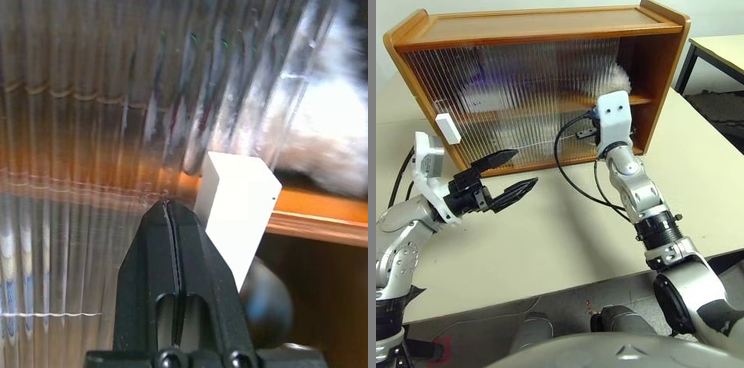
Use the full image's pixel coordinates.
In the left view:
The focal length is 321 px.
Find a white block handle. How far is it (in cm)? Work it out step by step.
Position in the image: (238, 206)
Edges: (194, 204), (264, 230)
Size in the image = sqrt((264 - 194)**2 + (230 - 204)**2) = 75 px
Actual size ~ 2.4 cm
Depth = focal length * actual size / size in the image = 321 * 2.4 / 75 = 10.3 cm
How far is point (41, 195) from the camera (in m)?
0.128
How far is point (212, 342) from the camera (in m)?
0.064
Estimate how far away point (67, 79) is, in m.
0.103
